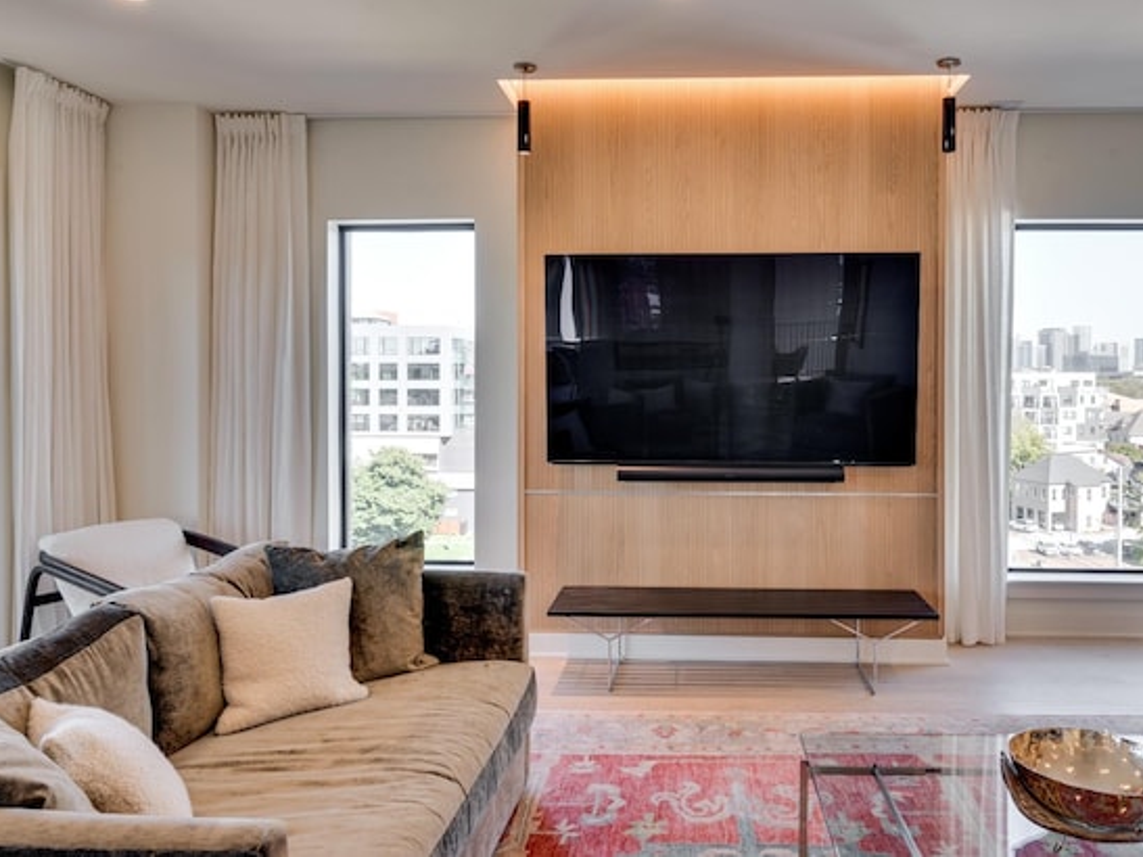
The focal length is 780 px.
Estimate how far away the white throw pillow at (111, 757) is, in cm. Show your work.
Edges: (33, 699), (192, 816)
True span ≈ 36.5 cm
Span in pixels = √((192 - 33)² + (816 - 699)²) = 197 px
Depth = focal length × true span / span in pixels = 780 × 36.5 / 197 = 144.5 cm
